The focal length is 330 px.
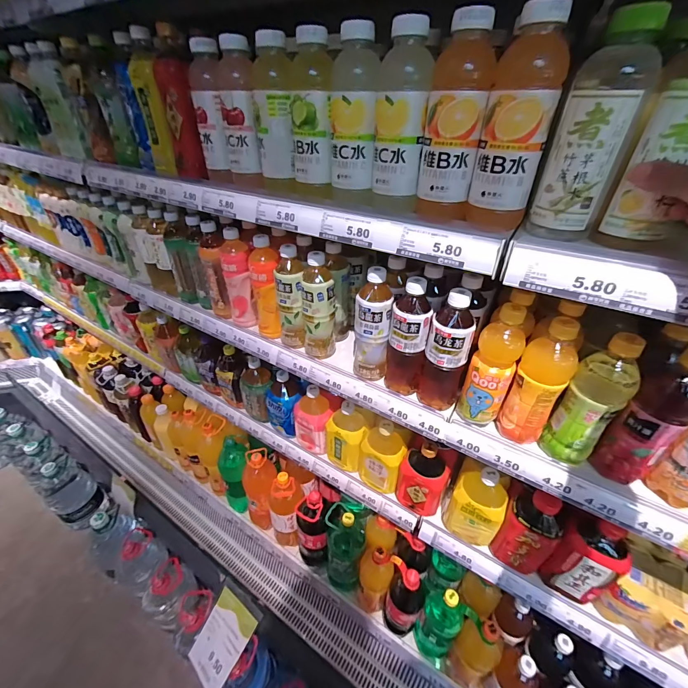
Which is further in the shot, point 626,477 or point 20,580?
point 20,580

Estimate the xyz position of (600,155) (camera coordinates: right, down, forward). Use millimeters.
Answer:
(244, -179, 312)

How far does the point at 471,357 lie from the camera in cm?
50.3

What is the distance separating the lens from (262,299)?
678mm

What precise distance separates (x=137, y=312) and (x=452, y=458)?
1.048 metres

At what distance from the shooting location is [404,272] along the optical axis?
1.903 ft

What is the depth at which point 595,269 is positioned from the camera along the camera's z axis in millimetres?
331

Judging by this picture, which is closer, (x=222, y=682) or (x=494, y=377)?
(x=494, y=377)

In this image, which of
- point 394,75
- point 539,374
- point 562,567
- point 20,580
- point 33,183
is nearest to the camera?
point 394,75

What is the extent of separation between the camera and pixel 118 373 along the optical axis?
1318mm

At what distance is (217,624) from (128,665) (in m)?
0.523

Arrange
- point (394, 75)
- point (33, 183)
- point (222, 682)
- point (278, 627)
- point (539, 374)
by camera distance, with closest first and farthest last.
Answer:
1. point (394, 75)
2. point (539, 374)
3. point (222, 682)
4. point (33, 183)
5. point (278, 627)

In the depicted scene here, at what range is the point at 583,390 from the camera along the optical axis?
0.415 meters

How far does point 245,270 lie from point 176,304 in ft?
0.906

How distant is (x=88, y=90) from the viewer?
1.976 ft

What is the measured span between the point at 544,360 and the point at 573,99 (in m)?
0.281

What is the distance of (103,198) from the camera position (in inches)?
31.78

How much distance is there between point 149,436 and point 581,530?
1388 mm

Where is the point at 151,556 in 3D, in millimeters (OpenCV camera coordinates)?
(-726, 803, 1245)

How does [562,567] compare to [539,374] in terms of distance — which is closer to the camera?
[539,374]

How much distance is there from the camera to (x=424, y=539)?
726mm

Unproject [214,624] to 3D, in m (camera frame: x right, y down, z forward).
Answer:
(-0.353, 0.765, 0.898)

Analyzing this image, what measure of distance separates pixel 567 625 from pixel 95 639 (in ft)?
4.838
